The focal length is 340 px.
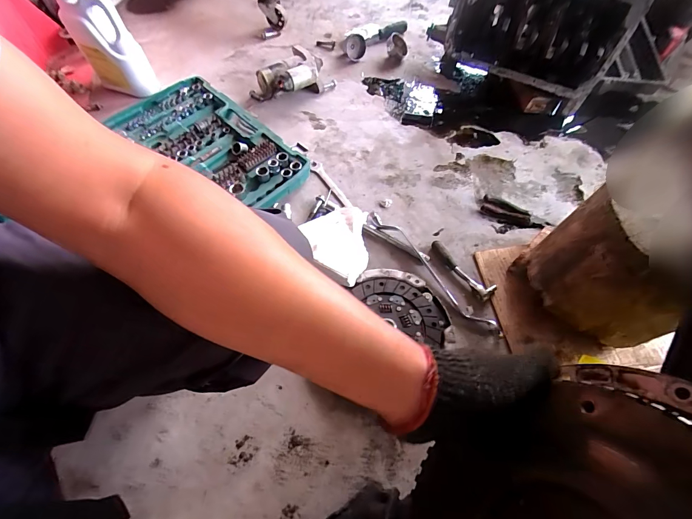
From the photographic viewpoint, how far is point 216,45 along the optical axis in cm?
111.1

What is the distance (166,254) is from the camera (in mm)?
222

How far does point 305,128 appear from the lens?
2.957ft

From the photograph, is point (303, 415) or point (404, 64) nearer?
point (303, 415)

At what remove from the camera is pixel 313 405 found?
57.5cm

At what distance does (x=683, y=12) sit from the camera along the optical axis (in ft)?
3.627

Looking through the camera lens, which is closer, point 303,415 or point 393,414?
point 393,414

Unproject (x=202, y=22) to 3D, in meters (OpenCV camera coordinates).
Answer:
(-0.489, -0.810, 1.179)

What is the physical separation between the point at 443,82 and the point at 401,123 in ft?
0.834

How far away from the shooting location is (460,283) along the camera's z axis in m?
0.683

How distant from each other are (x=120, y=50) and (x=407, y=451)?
1.085 metres

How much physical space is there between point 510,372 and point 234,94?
3.321 feet

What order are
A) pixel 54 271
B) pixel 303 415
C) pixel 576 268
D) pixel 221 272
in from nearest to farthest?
pixel 221 272, pixel 54 271, pixel 576 268, pixel 303 415

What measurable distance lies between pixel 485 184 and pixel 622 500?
0.716m

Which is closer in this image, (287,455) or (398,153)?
(287,455)

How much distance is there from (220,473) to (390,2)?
1.515 meters

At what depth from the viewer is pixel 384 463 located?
533 millimetres

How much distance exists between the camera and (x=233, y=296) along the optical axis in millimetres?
227

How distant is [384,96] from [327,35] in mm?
329

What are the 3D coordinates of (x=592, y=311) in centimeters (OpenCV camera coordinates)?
(38.0, 8.0, 53.2)

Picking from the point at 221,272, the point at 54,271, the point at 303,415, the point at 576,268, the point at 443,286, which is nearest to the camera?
the point at 221,272

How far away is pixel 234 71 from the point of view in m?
1.006

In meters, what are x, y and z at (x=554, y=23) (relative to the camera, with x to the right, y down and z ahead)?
(0.502, -0.568, 0.829)
